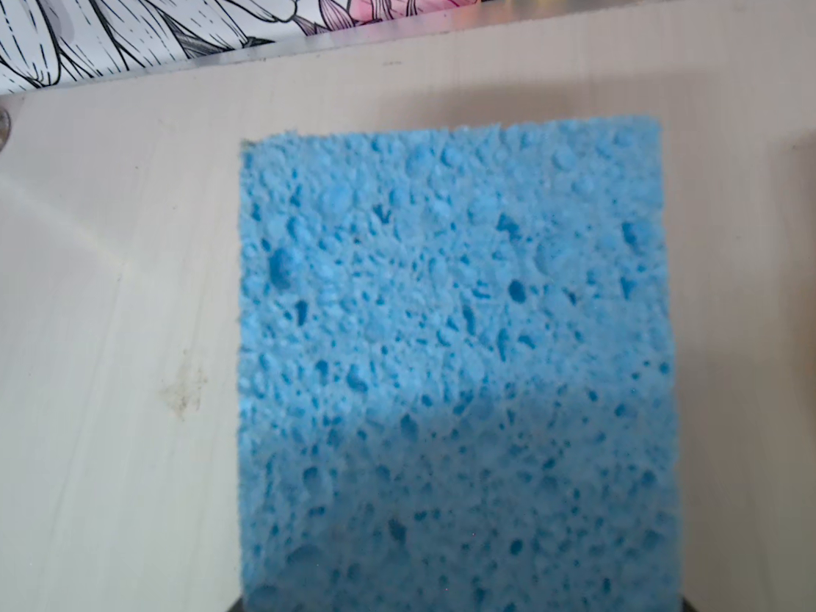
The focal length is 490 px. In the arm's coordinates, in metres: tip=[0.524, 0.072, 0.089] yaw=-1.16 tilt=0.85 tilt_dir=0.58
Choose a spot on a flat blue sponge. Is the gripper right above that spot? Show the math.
Flat blue sponge: pixel (455, 345)
Spot straight below the gripper: (465, 590)
Offset right in the picture ≈ 0.007 m (measured parallel to the ground, though from here the point appears left of the landing spot)
Offset up in the picture ≈ 0.036 m
Picture right, in the arm's axes = (cos(yaw), sin(yaw)) = (cos(-1.16), sin(-1.16)) = (0.399, -0.917)
Picture up, in the arm's axes = (-sin(yaw), cos(yaw)) = (0.917, 0.399)
Move = offset right × picture right + offset up × picture up = 0.007 × (0.399, -0.917) + 0.036 × (0.917, 0.399) = (0.036, 0.008) m
New position = tip + move = (0.524, 0.072) + (0.036, 0.008) = (0.560, 0.080) m
Distance to move = √(0.036² + 0.008²) = 0.037 m
Lined up (within 0.02 m)? 0.037 ≥ 0.02, so no
